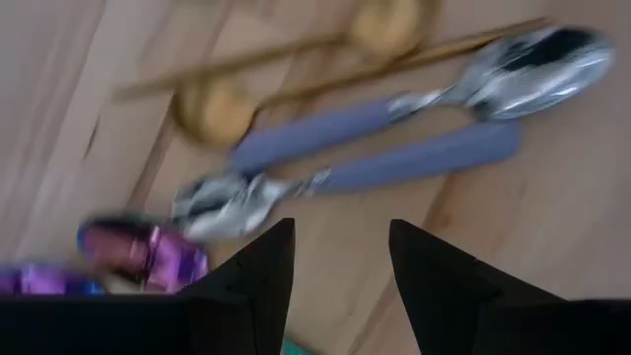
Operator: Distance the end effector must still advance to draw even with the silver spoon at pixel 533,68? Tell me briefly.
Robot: Estimated 4.3 cm.
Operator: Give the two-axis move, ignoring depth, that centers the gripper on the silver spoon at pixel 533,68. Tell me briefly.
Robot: Adjust 7.9 cm right and 5.4 cm up.
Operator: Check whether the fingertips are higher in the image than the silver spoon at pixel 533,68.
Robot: No.
